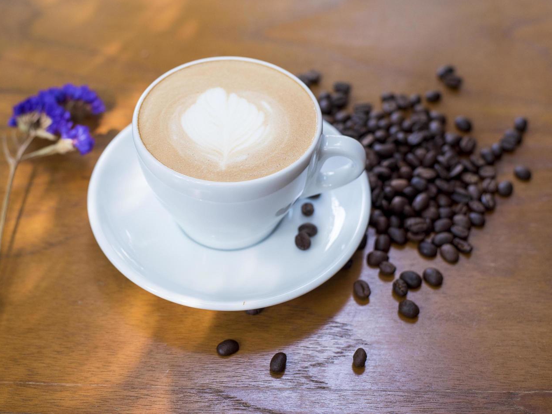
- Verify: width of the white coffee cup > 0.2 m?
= no
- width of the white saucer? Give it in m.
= 0.145
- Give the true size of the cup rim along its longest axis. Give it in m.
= 0.095
